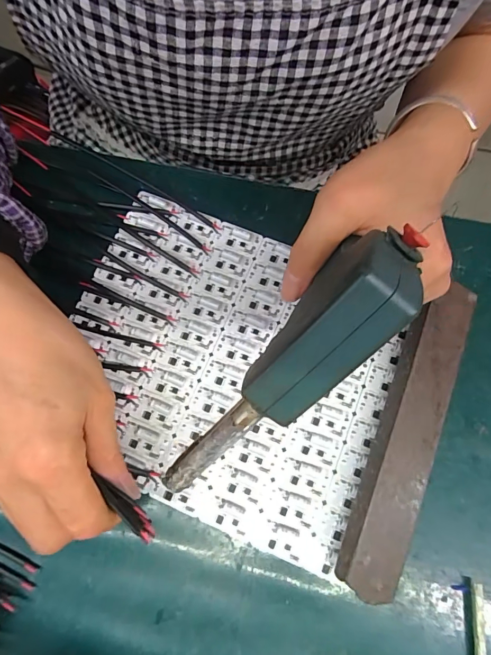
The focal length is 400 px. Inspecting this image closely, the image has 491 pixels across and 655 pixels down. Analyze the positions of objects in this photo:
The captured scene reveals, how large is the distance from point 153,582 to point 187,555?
24mm

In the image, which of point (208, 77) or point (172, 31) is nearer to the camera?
point (172, 31)

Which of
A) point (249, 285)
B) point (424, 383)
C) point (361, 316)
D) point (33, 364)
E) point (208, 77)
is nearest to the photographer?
point (361, 316)

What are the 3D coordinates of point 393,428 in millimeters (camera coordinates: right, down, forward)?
(90, 61, 242)

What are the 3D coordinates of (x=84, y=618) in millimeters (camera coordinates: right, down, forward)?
(-96, 173, 238)

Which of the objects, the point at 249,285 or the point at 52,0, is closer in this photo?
the point at 52,0

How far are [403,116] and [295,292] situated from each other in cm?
15.4

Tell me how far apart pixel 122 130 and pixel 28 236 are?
0.591 ft

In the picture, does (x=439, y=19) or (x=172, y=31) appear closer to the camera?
(x=172, y=31)

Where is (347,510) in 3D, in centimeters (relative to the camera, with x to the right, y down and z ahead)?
(6.4, 11.4, 24.9)

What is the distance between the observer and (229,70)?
8.82 inches

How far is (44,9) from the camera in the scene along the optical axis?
0.733 ft

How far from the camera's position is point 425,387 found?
25.2 cm

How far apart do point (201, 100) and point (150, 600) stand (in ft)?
1.007

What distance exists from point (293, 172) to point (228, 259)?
0.137m

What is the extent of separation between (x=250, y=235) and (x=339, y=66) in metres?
0.119

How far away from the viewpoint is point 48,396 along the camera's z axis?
0.621ft

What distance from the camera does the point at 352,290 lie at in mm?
146

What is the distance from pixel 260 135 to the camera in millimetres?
299

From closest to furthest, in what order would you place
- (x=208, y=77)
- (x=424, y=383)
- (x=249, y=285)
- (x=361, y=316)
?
(x=361, y=316), (x=208, y=77), (x=424, y=383), (x=249, y=285)

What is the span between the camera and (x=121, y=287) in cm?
29.6

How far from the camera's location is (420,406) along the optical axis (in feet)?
0.816

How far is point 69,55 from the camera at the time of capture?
0.241 meters
